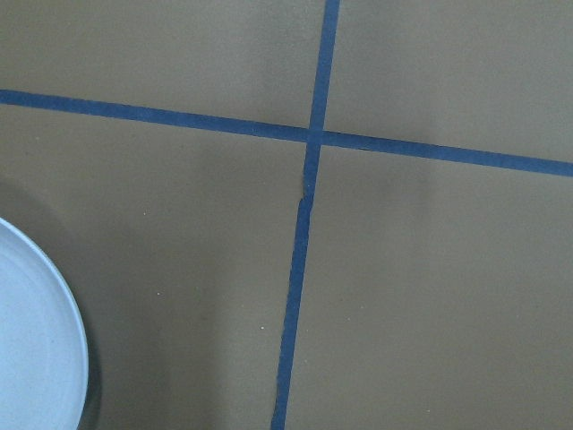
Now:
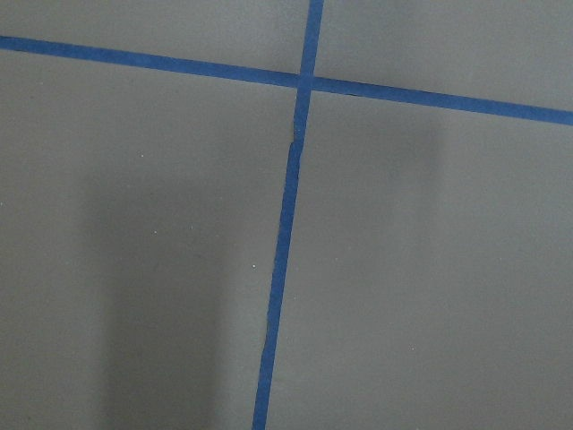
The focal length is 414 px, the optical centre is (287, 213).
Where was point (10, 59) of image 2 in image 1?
[3, 113]
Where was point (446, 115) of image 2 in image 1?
[458, 169]
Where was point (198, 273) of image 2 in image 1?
[203, 336]
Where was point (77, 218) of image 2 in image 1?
[74, 280]
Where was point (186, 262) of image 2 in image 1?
[191, 324]
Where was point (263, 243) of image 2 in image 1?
[272, 303]
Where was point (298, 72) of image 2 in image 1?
[307, 126]
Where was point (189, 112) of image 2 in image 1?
[194, 168]
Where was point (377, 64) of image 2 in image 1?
[387, 118]
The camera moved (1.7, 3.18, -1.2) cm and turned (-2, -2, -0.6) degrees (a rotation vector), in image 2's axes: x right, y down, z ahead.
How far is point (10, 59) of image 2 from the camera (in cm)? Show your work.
In image 1: (3, 113)
Lens distortion: small
Corrected for the turn = (3, 113) rotated by (2, 2, 0.6) degrees = (22, 97)
Parallax in y = 97 - 59 = 38 px
Pixels from centre = 97 - 213 = -116 px
Depth = (focal length · move down - pixels from centre · move ahead) / parallax = (414 · 3.18 - (-116) · (-1.2)) / 38 = (1316.52 - 139.2) / 38 = 1177.32 / 38 = 31.0 cm
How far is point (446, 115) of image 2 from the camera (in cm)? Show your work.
In image 1: (458, 169)
Lens distortion: small
Corrected for the turn = (458, 169) rotated by (2, 2, 0.6) degrees = (476, 155)
Parallax in y = 155 - 115 = 40 px
Pixels from centre = 155 - 213 = -58 px
Depth = (focal length · move down - pixels from centre · move ahead) / parallax = (414 · 3.18 - (-58) · (-1.2)) / 40 = (1316.52 - 69.6) / 40 = 1246.92 / 40 = 31.2 cm
